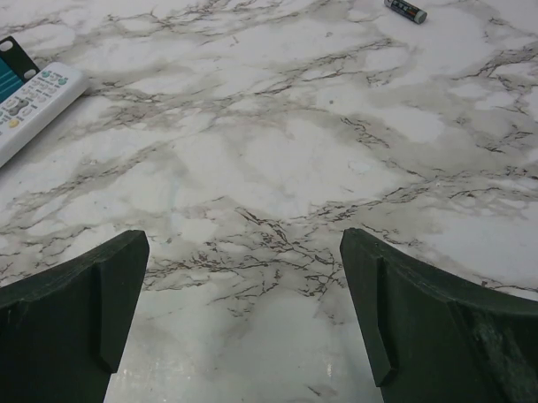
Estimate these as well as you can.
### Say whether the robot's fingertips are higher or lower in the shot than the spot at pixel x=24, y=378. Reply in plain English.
In the shot, the robot's fingertips appear higher than the spot at pixel x=24, y=378.

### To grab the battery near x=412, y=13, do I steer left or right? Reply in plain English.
To reach the battery near x=412, y=13, the hand has to go right.

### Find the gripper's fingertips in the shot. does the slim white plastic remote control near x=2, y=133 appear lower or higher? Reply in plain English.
The slim white plastic remote control near x=2, y=133 is higher in the shot.

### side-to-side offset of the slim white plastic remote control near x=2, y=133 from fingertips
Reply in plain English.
The left/right gap between the gripper fingers and the slim white plastic remote control measures 19.8 cm left.

